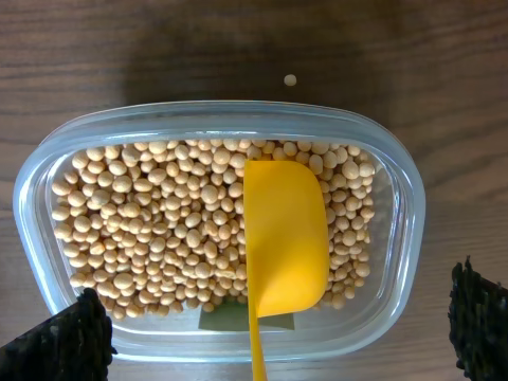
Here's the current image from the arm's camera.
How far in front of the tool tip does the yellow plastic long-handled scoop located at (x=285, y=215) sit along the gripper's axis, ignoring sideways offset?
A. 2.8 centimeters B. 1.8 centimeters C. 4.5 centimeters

C.

